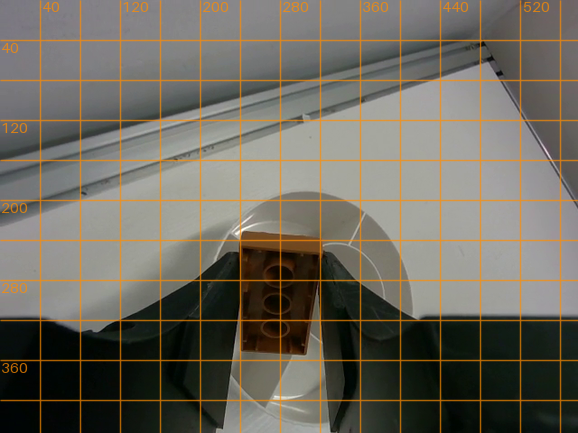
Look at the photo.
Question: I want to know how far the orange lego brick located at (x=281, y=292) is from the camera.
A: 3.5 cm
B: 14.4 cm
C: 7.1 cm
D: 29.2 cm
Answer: B

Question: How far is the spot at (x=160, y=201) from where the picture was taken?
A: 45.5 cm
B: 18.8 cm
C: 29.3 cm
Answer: C

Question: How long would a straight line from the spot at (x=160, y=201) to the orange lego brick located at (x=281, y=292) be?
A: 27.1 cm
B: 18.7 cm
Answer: B

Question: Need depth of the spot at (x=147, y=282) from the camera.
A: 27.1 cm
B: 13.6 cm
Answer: A

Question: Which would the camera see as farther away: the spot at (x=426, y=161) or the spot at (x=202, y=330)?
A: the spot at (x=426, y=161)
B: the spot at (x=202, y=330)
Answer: A

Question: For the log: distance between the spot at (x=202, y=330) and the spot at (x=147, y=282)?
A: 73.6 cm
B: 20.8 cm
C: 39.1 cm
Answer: B

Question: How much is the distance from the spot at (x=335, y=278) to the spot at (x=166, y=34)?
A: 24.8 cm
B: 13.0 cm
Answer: A

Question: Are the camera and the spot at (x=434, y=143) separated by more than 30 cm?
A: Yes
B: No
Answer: A

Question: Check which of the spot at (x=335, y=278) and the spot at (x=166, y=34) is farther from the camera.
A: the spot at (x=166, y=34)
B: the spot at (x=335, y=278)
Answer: A

